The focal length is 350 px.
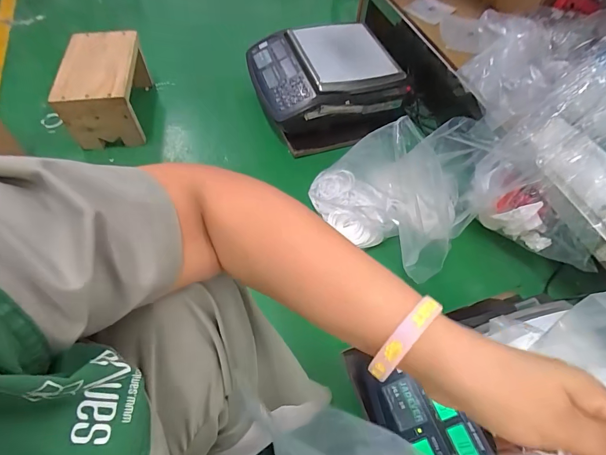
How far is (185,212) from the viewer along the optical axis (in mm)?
245

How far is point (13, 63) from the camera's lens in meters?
1.202

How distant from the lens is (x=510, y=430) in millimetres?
174

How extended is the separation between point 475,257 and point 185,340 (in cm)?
77.4

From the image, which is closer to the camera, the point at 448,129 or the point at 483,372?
the point at 483,372

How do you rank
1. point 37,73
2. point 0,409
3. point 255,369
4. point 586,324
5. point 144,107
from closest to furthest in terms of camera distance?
point 0,409
point 255,369
point 586,324
point 144,107
point 37,73

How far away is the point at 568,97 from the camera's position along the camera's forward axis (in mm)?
631

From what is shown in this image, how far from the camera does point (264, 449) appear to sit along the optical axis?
512 millimetres

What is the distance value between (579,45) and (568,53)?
0.022 m

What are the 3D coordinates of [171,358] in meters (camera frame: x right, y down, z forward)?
(-0.100, 0.100, 0.264)

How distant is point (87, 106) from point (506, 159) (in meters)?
0.921

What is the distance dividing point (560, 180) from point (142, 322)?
729 millimetres

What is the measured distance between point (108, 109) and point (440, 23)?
0.893 metres

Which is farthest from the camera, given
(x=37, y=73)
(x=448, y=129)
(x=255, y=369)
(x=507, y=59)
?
(x=37, y=73)

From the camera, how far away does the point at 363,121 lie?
38.09 inches

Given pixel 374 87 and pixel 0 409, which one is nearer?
pixel 0 409

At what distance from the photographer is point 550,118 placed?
2.119 ft

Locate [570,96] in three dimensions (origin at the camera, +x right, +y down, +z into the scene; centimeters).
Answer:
(47.1, -23.1, 62.9)

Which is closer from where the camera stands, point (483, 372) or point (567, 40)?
point (483, 372)

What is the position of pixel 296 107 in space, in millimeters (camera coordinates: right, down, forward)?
(-17, -301, 899)

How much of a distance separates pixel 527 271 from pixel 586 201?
22.6cm

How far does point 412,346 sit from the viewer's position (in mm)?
194

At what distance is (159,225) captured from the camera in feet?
0.731
